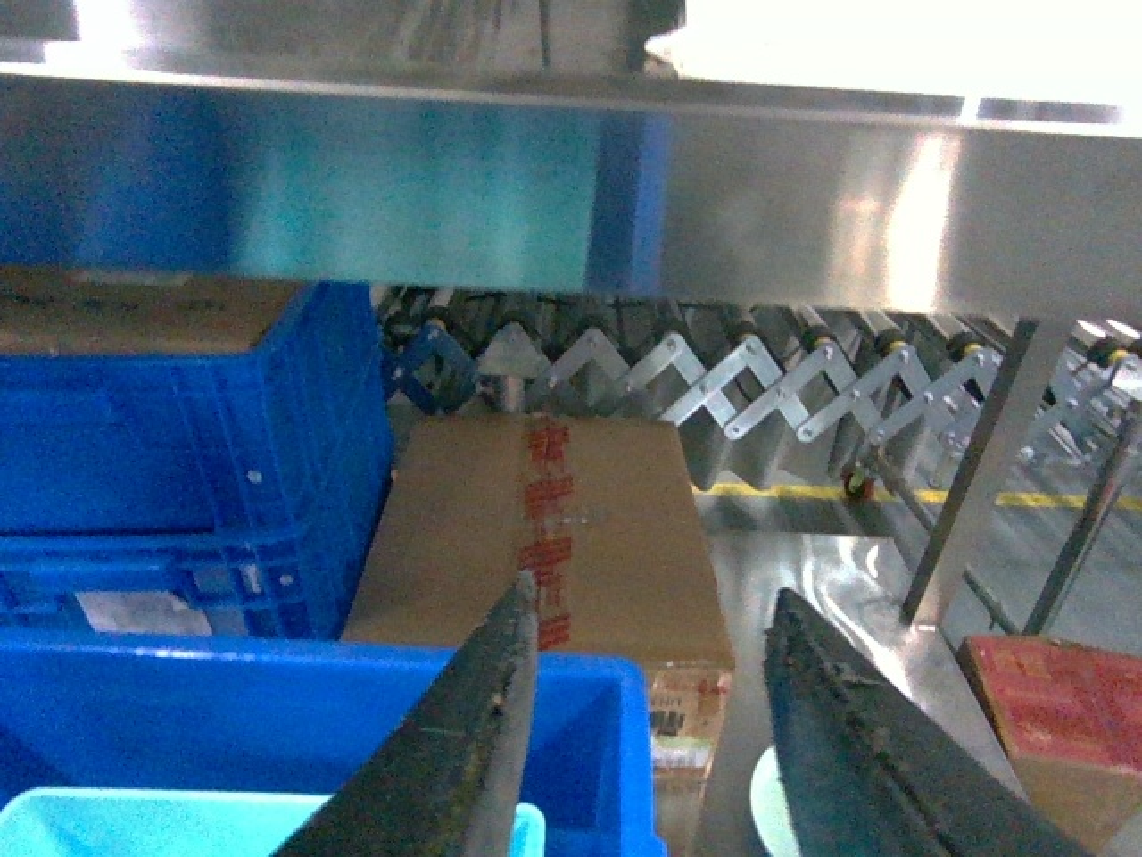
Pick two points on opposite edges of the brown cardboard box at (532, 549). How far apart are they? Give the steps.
True size ≈ 40.6 cm
Edge pixels: (390, 501), (721, 614)
Size in pixels = √((721 - 390)² + (614 - 501)²) = 350 px
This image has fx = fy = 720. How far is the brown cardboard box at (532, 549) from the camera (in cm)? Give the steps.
Depth = focal length · true size / size in pixels = 720 · 40.6 / 350 = 83.5 cm
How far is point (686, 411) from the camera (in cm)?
108.7
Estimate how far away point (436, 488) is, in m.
0.885
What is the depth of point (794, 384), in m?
1.064
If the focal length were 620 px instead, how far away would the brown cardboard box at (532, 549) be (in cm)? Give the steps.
Depth = focal length · true size / size in pixels = 620 · 40.6 / 350 = 71.9 cm
